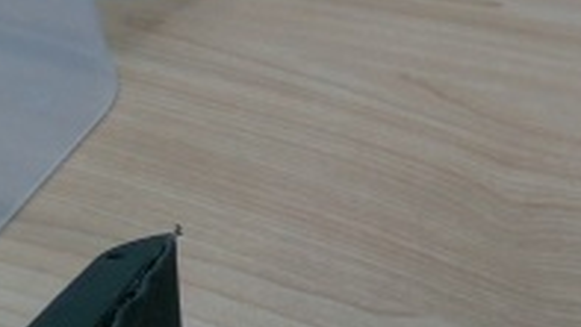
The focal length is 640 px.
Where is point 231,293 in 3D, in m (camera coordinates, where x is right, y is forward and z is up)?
(-0.016, 0.176, -0.036)

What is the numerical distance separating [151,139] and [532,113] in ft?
0.426

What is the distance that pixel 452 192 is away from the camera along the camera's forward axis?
196 mm

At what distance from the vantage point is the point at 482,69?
23.6 centimetres

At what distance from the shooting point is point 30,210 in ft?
0.664

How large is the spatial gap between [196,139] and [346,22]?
0.084 meters

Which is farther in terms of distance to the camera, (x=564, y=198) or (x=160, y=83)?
(x=160, y=83)

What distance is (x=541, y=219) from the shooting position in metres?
0.186

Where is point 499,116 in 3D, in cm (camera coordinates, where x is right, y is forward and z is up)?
(7.2, 21.8, 1.6)

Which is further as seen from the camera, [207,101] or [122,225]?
[207,101]

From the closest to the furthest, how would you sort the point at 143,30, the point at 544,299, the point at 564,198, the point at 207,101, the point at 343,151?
the point at 544,299, the point at 564,198, the point at 343,151, the point at 207,101, the point at 143,30

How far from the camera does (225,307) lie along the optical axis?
0.173 meters

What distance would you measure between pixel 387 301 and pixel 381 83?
3.62 inches

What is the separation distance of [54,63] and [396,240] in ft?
0.434

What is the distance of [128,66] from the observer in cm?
25.1

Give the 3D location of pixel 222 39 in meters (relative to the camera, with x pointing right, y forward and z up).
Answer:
(-0.026, 0.258, 0.047)

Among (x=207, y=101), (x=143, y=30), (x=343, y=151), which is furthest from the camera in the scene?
(x=143, y=30)

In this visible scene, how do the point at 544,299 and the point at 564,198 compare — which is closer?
the point at 544,299

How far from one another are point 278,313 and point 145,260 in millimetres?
86

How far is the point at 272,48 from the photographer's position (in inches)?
9.93

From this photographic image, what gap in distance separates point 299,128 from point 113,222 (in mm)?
68

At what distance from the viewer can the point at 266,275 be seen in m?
0.179

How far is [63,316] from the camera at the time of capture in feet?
0.244
